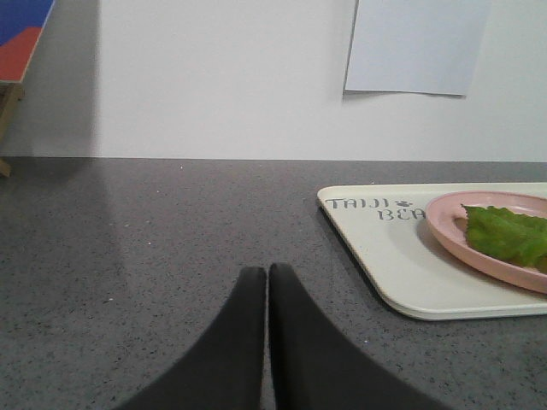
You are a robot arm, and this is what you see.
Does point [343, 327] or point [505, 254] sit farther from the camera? point [505, 254]
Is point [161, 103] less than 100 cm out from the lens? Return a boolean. true
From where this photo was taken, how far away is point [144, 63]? approximately 66.1 cm
